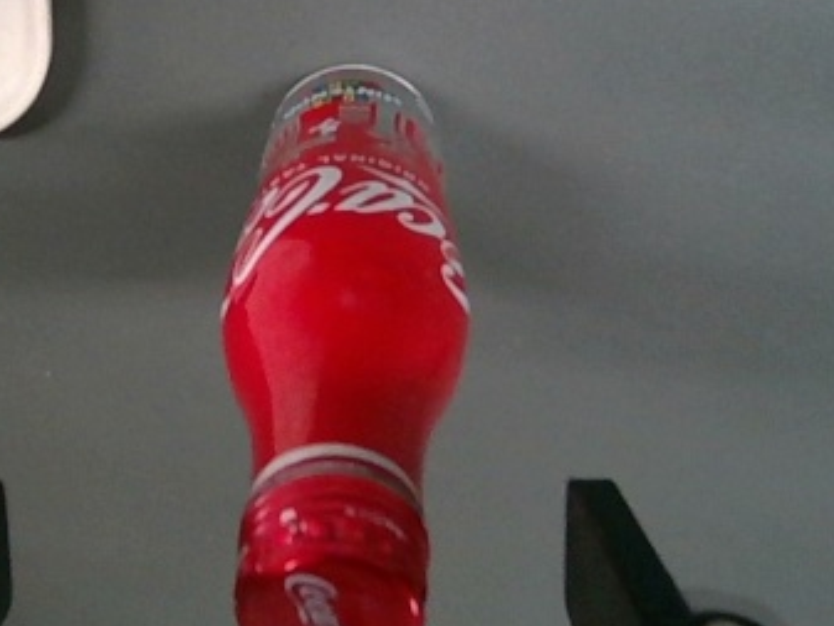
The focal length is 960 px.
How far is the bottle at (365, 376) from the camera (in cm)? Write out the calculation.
Actual size ≈ 4.1 cm
Endpoints: (231, 376), (456, 376)
Size in the image = 456 - 231 = 225 px
Depth = focal length × actual size / size in the image = 960 × 4.1 / 225 = 17.5 cm
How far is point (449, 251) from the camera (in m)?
0.198
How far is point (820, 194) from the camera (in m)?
0.298
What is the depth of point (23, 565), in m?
0.365
